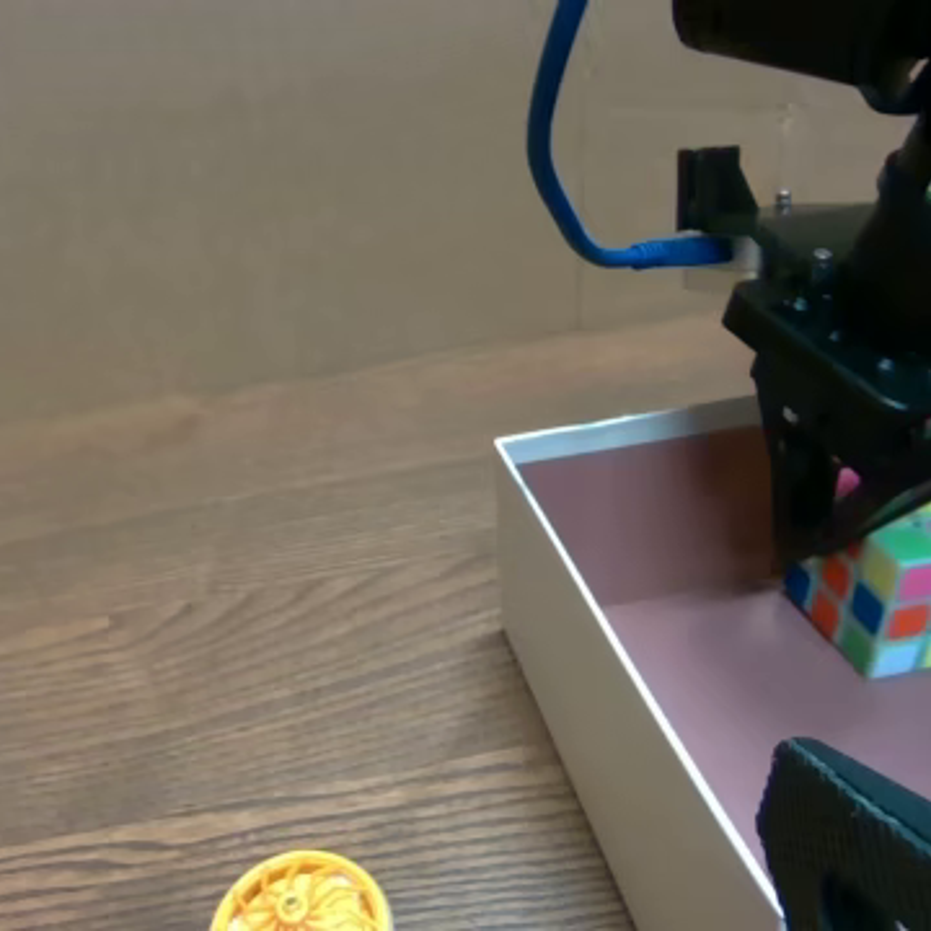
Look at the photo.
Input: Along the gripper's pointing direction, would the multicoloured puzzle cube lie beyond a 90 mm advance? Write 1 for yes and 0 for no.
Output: 1
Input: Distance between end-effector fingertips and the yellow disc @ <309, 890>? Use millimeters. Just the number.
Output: 168
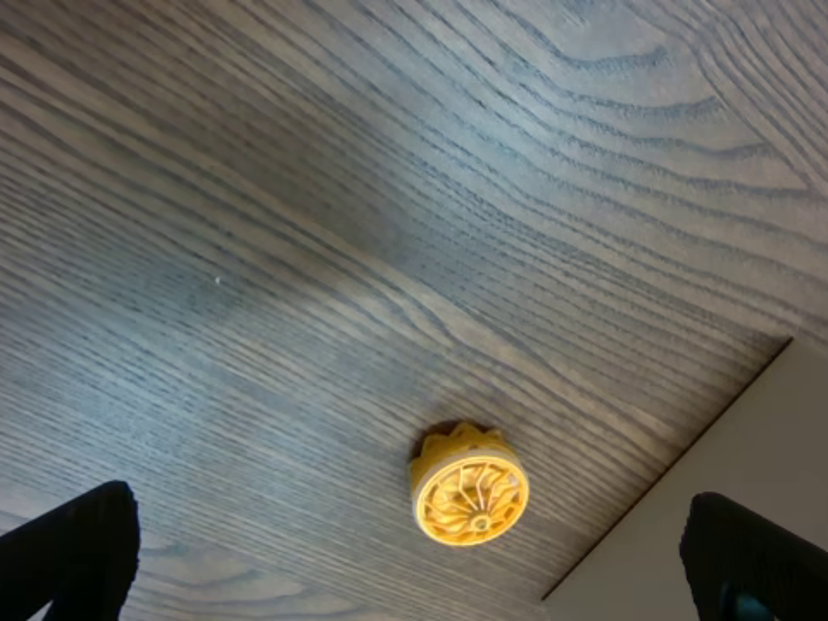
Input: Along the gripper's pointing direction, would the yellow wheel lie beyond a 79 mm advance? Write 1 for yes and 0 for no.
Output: 1
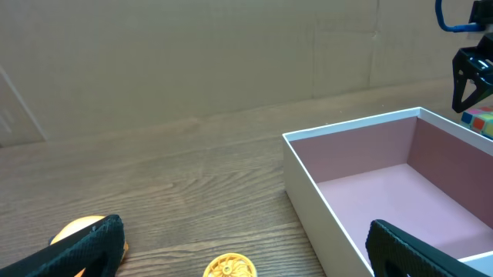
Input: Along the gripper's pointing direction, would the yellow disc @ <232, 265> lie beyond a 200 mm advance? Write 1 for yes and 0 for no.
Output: 0
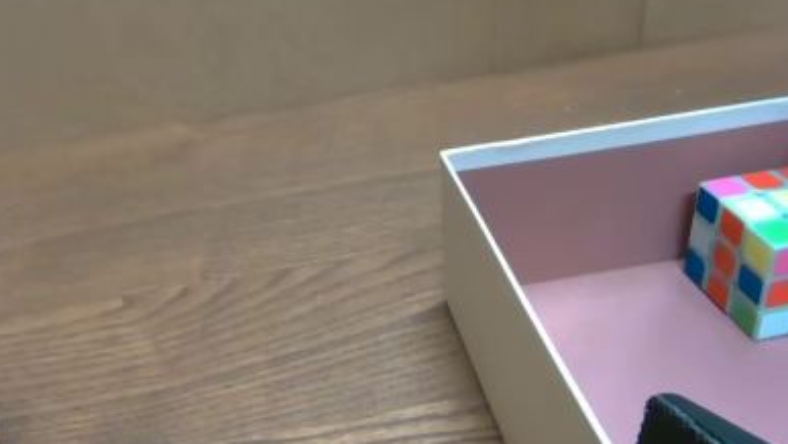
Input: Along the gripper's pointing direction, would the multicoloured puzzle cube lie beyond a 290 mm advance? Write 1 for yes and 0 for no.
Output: 0
